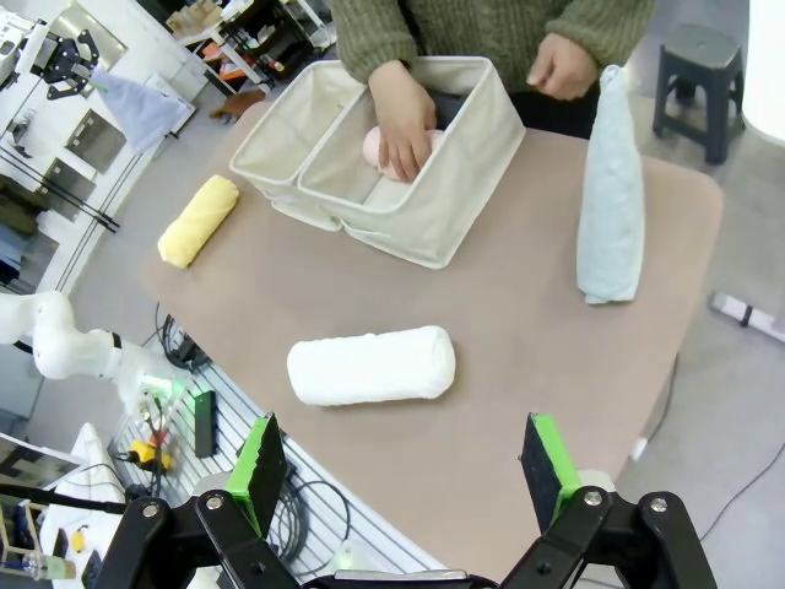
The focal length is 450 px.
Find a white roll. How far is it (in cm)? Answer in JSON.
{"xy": [399, 365], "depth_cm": 51.1}
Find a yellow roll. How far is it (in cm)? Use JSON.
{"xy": [187, 236], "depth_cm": 88.4}
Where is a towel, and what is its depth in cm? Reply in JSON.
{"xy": [611, 230], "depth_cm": 44.7}
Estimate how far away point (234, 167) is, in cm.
76.0
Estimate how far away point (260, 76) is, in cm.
281.3
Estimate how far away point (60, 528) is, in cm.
95.2
